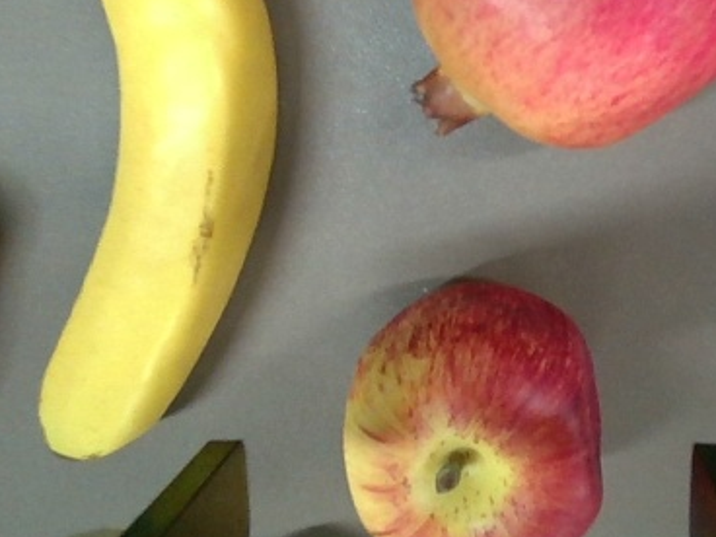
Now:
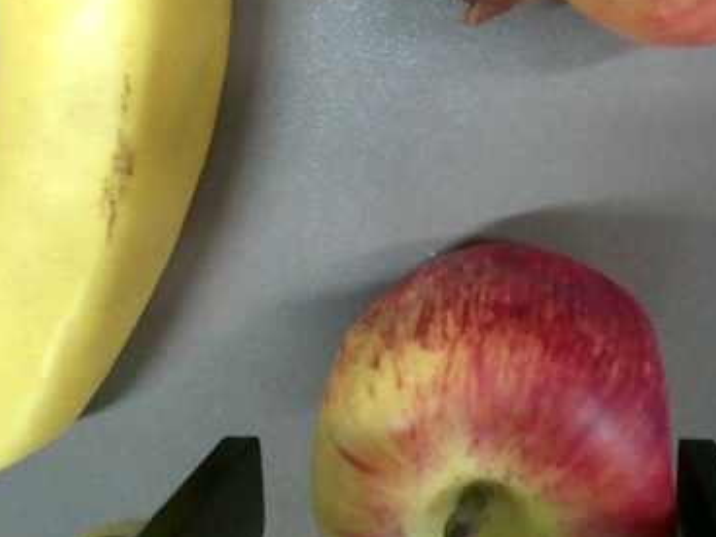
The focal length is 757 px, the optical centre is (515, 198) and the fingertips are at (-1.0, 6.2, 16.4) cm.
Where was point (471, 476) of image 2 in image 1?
[452, 442]
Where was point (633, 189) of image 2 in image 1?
[569, 239]
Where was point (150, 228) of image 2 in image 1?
[221, 273]
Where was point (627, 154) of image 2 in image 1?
[565, 213]
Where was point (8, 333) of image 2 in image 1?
[122, 351]
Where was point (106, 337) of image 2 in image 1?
[187, 353]
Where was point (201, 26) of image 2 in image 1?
[258, 131]
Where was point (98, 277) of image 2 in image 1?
[185, 309]
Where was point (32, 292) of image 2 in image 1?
[139, 321]
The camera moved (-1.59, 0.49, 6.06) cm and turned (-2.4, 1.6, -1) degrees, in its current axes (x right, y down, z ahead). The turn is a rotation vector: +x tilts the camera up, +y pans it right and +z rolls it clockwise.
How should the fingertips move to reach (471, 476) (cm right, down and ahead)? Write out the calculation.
In image 1: (452, 442)
Lens distortion: small
Corrected for the turn = (452, 442) rotated by (2.4, -1.6, 1) degrees = (428, 407)
Shift in y = 407 - 476 = -69 px
Pixels from centre = 407 - 198 = 209 px
Depth = (focal length * move down - pixels from centre * move ahead) / shift = (757 * 0.49 - 209 * 6.06) / (-69) = (370.93 - 1266.54) / (-69) = -895.61 / (-69) = 13.0 cm
Right of the camera = (x - centre x) * depth / focal length = (471 - 515) * 13.0 / 757 = -0.8 cm
Down from the camera = (y - centre y) * depth / focal length = (476 - 198) * 13.0 / 757 = 4.8 cm
From the fingertips = (right, down, depth) - fingertips = (-0.8, 4.8, 13.0) - (-1.0, 6.2, 16.4) = (0.2, -1.4, -3.4) cm
Is that point where the fingertips would close? maybe
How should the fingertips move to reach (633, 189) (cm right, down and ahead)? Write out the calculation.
In image 1: (569, 239)
Lens distortion: small
Corrected for the turn = (569, 239) rotated by (2.4, -1.6, 1) degrees = (547, 208)
Shift in x = 547 - 633 = -86 px
Pixels from centre = 547 - 515 = 32 px
Depth = (focal length * move right - pixels from centre * move ahead) / shift = (757 * (-1.59) - 32 * 6.06) / (-86) = (-1203.63 - 193.92) / (-86) = -1397.55 / (-86) = 16.3 cm
Right of the camera = (x - centre x) * depth / focal length = (633 - 515) * 16.3 / 757 = 2.5 cm
Down from the camera = (y - centre y) * depth / focal length = (189 - 198) * 16.3 / 757 = -0.2 cm
From the fingertips = (right, down, depth) - fingertips = (2.5, -0.2, 16.3) - (-1.0, 6.2, 16.4) = (3.5, -6.4, -0.1) cm
Is that point where the fingertips would close? no
